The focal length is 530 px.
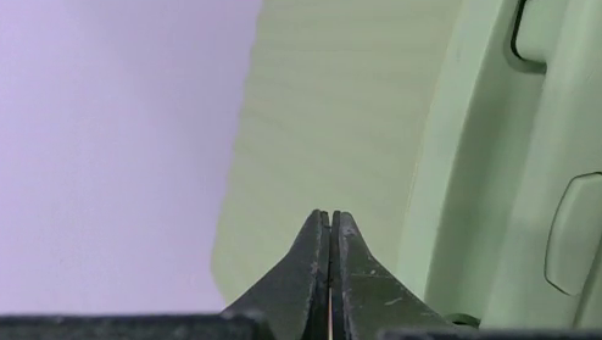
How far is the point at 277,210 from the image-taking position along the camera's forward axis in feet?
1.261

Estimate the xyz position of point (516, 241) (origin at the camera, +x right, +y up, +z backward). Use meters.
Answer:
(0.074, -0.025, -0.177)

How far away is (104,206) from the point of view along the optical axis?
60.2 centimetres

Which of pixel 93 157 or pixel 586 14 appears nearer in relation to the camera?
pixel 586 14

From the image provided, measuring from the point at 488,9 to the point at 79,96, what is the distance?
0.507m

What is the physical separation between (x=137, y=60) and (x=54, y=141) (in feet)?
0.414

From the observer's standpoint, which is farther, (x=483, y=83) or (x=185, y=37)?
(x=185, y=37)

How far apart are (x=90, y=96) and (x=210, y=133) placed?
0.447 feet

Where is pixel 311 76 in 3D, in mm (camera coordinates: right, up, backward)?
(7, 64, -359)

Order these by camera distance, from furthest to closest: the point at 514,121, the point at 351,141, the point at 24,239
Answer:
the point at 24,239 > the point at 351,141 > the point at 514,121

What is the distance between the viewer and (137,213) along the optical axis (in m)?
0.614

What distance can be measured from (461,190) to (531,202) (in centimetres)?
3.1

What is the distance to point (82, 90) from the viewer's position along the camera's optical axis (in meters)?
0.589

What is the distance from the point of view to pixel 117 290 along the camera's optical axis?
61.4 centimetres

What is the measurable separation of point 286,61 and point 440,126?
0.747 ft

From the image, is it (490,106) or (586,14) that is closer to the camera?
(586,14)

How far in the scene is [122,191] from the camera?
0.607 metres

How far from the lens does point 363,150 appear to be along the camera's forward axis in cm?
27.8

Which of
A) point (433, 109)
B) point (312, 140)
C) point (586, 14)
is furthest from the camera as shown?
point (312, 140)

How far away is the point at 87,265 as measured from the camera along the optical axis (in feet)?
1.977

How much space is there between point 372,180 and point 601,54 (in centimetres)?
12.6

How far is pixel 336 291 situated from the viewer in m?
0.094

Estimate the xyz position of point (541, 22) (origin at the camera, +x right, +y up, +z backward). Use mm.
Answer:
(83, 51, -176)
